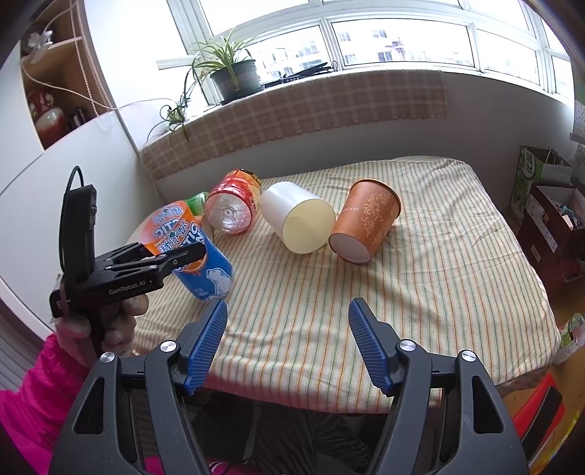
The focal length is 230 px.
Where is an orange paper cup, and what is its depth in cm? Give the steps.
Position in the image: (372, 205)
Edge pixels: (341, 210), (387, 232)
Size in pixels = √((387 - 341)² + (232 - 210)²) = 51 px
Physical size ≈ 5.6 cm
Distance = focal length · physical size / size in pixels = 230 · 5.6 / 51 = 25.3 cm
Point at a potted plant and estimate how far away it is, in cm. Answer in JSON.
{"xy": [232, 73], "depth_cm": 49.2}
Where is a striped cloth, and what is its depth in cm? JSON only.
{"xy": [452, 279], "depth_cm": 19.0}
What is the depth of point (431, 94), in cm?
35.3
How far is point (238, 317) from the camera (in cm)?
24.6
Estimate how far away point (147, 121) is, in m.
0.625
